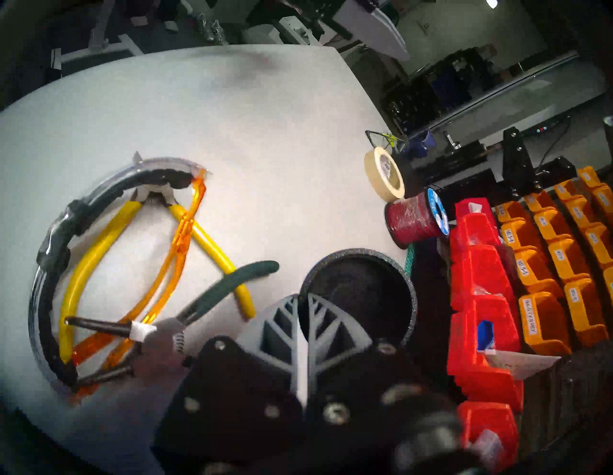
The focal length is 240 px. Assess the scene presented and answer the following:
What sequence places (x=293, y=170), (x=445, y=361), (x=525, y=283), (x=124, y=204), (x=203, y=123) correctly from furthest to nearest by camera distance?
1. (x=445, y=361)
2. (x=525, y=283)
3. (x=293, y=170)
4. (x=203, y=123)
5. (x=124, y=204)

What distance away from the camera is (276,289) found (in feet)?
0.719

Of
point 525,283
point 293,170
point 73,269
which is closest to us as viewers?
point 73,269

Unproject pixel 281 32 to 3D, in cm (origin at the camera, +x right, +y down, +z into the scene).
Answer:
(-12.1, -117.4, 118.9)

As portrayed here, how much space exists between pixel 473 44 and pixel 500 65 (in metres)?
0.694

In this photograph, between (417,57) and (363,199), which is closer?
(363,199)

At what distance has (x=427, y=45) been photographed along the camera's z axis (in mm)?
3544

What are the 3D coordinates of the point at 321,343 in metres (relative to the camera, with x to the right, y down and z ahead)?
(0.007, 0.040, 0.084)

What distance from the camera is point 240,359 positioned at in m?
0.070

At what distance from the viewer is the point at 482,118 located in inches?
51.34

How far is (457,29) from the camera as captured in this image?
10.209ft

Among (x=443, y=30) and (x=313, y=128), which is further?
(x=443, y=30)

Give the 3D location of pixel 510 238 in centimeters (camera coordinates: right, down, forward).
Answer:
(41.8, 0.7, 41.1)

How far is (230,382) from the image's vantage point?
61mm

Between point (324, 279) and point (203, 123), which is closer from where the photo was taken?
point (324, 279)

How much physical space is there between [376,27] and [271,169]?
0.173 m

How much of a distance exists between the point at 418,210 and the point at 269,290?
1.015 ft

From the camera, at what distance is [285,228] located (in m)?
0.252

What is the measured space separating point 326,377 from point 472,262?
1.243 feet

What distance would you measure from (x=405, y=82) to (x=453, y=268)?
14.599ft

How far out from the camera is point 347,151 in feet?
1.351

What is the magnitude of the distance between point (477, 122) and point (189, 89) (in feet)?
5.824

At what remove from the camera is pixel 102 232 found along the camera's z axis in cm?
13.1
